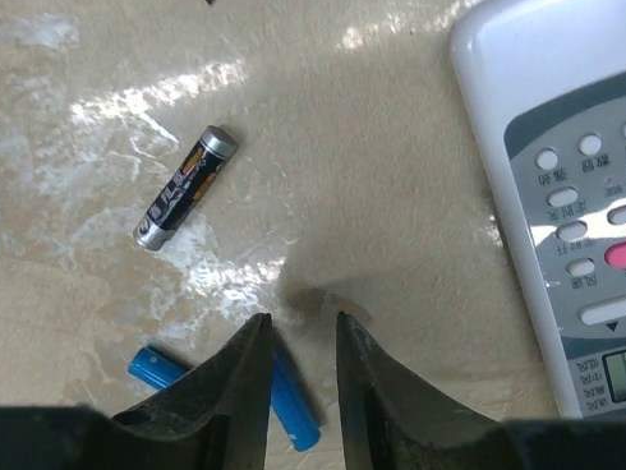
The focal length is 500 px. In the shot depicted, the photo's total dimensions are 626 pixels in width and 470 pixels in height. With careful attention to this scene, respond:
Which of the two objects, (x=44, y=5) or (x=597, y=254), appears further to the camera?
(x=44, y=5)

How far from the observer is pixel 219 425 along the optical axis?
69 millimetres

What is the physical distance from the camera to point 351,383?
10.0 cm

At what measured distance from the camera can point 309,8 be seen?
135 millimetres

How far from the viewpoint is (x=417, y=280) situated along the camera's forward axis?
15.1 centimetres

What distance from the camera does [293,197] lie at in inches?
5.90

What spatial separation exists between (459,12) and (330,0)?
0.108 ft

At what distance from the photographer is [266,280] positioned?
159 mm

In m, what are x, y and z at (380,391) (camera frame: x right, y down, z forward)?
(0.012, 0.027, 0.086)

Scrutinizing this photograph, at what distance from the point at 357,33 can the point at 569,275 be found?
0.271ft

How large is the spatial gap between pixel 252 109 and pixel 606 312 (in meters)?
0.108

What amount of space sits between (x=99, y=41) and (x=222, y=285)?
0.264 feet

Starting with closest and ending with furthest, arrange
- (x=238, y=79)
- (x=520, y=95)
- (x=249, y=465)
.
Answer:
(x=249, y=465) → (x=520, y=95) → (x=238, y=79)

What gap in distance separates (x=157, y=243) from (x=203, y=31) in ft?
0.206

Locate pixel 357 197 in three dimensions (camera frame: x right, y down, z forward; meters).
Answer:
(0.013, -0.011, 0.147)

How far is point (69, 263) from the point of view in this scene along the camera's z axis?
169 millimetres

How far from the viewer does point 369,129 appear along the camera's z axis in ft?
0.463

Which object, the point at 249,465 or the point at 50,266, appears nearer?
the point at 249,465

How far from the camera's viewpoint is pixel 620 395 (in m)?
0.133

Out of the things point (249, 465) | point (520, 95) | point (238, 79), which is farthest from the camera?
point (238, 79)

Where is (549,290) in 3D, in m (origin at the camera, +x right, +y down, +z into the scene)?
(0.061, 0.014, 0.128)

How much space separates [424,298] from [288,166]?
2.24 inches
